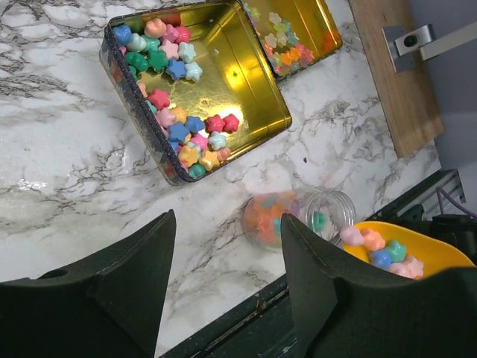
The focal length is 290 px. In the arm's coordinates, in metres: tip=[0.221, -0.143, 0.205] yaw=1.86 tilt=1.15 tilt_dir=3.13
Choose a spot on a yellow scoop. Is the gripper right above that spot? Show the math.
Yellow scoop: at (440, 256)
Going straight down, the gripper lands at: (136, 229)
Gap right in the image ≈ 0.251 m
Gap up in the image ≈ -0.029 m
Image right, in the arm's axes = (cos(yaw), sin(yaw)) = (cos(1.86), sin(1.86)) = (-0.285, 0.958)
Image up, in the arm's axes = (-sin(yaw), cos(yaw)) = (-0.958, -0.285)
Move = gap right × image right + gap up × image up = 0.251 × (-0.285, 0.958) + (-0.029) × (-0.958, -0.285) = (-0.044, 0.249) m
Target = tip + move = (0.221, -0.143) + (-0.044, 0.249) = (0.177, 0.106) m
Length of the move = √((-0.044)² + 0.249²) = 0.253 m
Lined up (within 0.02 m)? 0.253 ≥ 0.02, so no
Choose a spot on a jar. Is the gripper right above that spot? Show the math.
Jar: at (325, 210)
Going straight down, the gripper lands at: (136, 229)
Gap right in the image ≈ 0.153 m
Gap up in the image ≈ 0.017 m
Image right, in the arm's axes = (cos(yaw), sin(yaw)) = (cos(1.86), sin(1.86)) = (-0.285, 0.958)
Image up, in the arm's axes = (-sin(yaw), cos(yaw)) = (-0.958, -0.285)
Move = gap right × image right + gap up × image up = 0.153 × (-0.285, 0.958) + 0.017 × (-0.958, -0.285) = (-0.060, 0.142) m
Target = tip + move = (0.221, -0.143) + (-0.060, 0.142) = (0.161, -0.001) m
Length of the move = √((-0.060)² + 0.142²) = 0.154 m
Lined up (within 0.02 m)? 0.154 ≥ 0.02, so no
